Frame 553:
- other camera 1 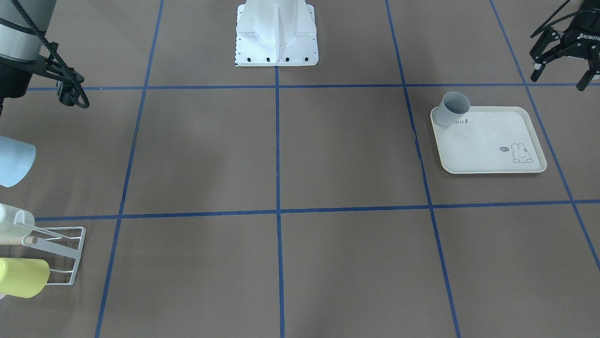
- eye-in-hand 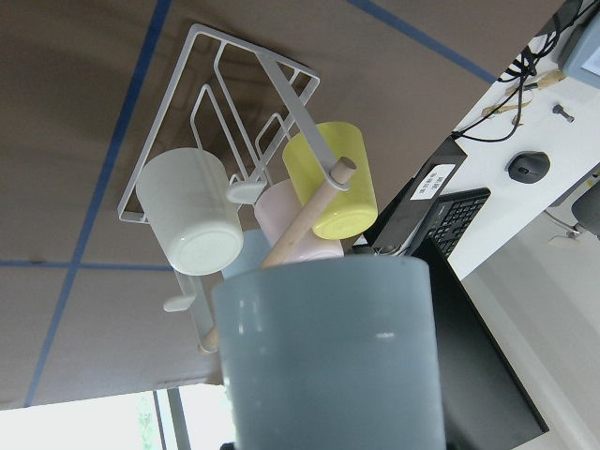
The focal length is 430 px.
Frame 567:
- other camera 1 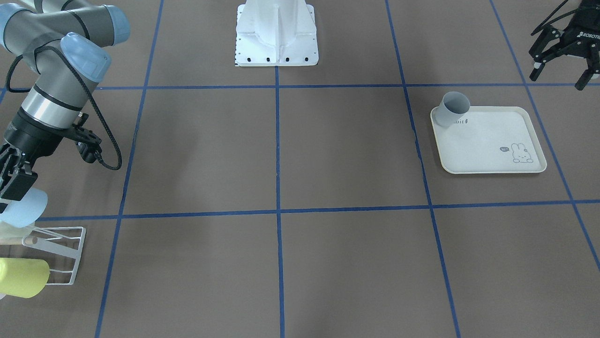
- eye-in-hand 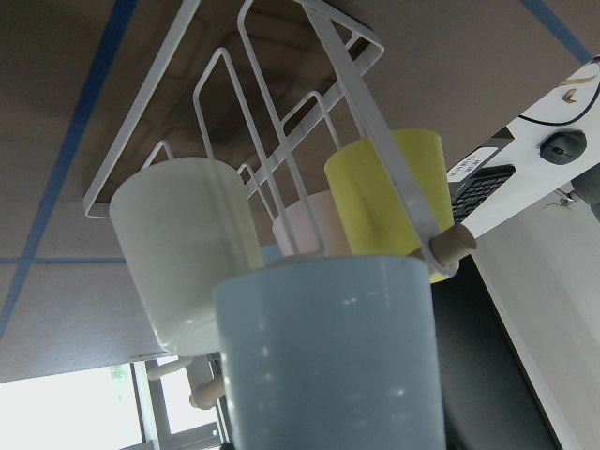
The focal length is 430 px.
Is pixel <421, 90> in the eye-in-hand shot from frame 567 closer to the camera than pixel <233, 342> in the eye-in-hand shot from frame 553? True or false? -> False
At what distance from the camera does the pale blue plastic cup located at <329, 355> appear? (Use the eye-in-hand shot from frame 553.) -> 117 millimeters
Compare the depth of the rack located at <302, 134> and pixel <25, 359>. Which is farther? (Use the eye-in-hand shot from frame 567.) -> Pixel <25, 359>
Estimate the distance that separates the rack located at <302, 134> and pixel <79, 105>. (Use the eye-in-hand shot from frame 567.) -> 160 millimeters
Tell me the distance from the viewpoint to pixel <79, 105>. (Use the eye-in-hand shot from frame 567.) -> 267 millimeters
